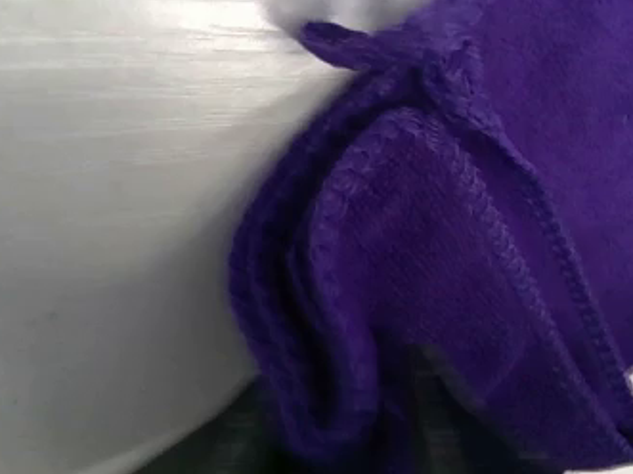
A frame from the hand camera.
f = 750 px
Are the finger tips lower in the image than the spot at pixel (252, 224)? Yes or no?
Yes.

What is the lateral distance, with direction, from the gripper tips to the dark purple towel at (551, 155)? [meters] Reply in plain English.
0.041 m right, approximately.

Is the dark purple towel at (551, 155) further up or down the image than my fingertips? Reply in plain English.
In the image, the dark purple towel at (551, 155) appears further up.

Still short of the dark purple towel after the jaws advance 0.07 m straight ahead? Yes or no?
no

